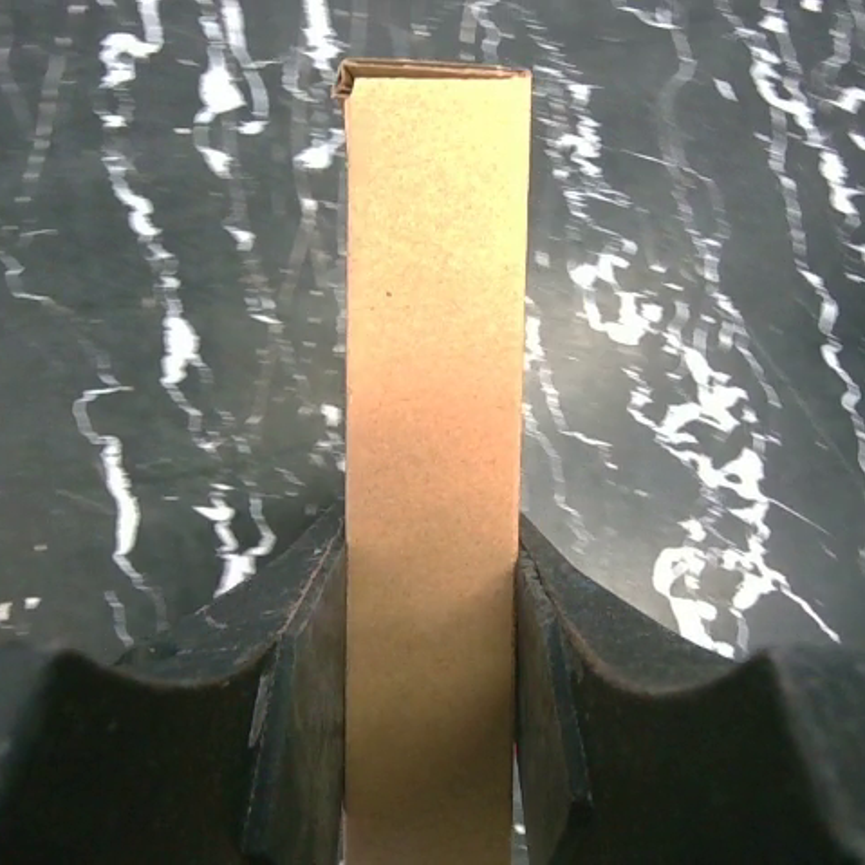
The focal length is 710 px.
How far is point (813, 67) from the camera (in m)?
0.319
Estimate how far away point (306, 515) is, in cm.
29.6
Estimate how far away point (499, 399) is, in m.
0.111
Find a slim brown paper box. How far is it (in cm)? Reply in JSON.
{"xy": [439, 132], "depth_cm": 10.1}
